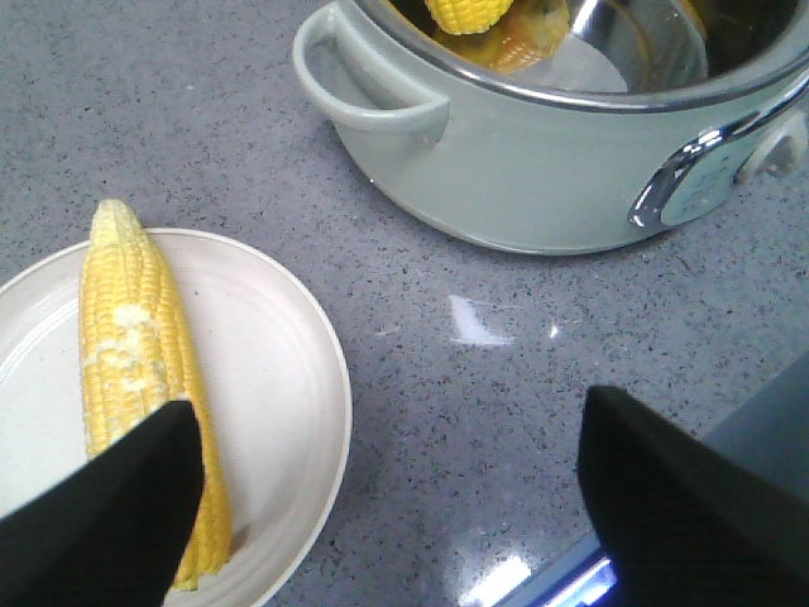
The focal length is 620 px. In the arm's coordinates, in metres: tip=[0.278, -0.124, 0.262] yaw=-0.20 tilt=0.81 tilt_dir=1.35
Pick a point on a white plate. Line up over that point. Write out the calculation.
White plate: at (271, 354)
Spot straight below the gripper: (372, 511)
Gap right in the picture ≈ -0.053 m
Gap up in the picture ≈ 0.074 m
Picture right, in the arm's axes = (cos(yaw), sin(yaw)) = (cos(-0.20), sin(-0.20)) = (0.980, -0.199)
Picture up, in the arm's axes = (-sin(yaw), cos(yaw)) = (0.199, 0.980)
Move = gap right × picture right + gap up × picture up = -0.053 × (0.980, -0.199) + 0.074 × (0.199, 0.980) = (-0.037, 0.083) m
Goal = tip + move = (0.278, -0.124) + (-0.037, 0.083) = (0.241, -0.041) m
Length of the move = √((-0.037)² + 0.083²) = 0.091 m
Lined up before moving (within 0.02 m)? 0.091 ≥ 0.02, so no
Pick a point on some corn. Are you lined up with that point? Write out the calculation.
Corn: at (139, 359)
Spot straight below the gripper: (372, 511)
Gap right in the picture ≈ -0.103 m
Gap up in the picture ≈ 0.058 m
Picture right, in the arm's axes = (cos(yaw), sin(yaw)) = (cos(-0.20), sin(-0.20)) = (0.980, -0.199)
Picture up, in the arm's axes = (-sin(yaw), cos(yaw)) = (0.199, 0.980)
Move = gap right × picture right + gap up × picture up = -0.103 × (0.980, -0.199) + 0.058 × (0.199, 0.980) = (-0.089, 0.077) m
Goal = tip + move = (0.278, -0.124) + (-0.089, 0.077) = (0.189, -0.047) m
Length of the move = √((-0.089)² + 0.077²) = 0.118 m
Lined up (within 0.02 m)? 0.118 ≥ 0.02, so no
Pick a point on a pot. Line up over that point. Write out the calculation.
Pot: at (608, 144)
Spot straight below the gripper: (372, 511)
Gap right in the picture ≈ 0.090 m
Gap up in the picture ≈ 0.128 m
Picture right, in the arm's axes = (cos(yaw), sin(yaw)) = (cos(-0.20), sin(-0.20)) = (0.980, -0.199)
Picture up, in the arm's axes = (-sin(yaw), cos(yaw)) = (0.199, 0.980)
Move = gap right × picture right + gap up × picture up = 0.090 × (0.980, -0.199) + 0.128 × (0.199, 0.980) = (0.114, 0.108) m
Goal = tip + move = (0.278, -0.124) + (0.114, 0.108) = (0.392, -0.016) m
Length of the move = √(0.114² + 0.108²) = 0.157 m
Lined up before moving (within 0.02 m)? 0.157 ≥ 0.02, so no
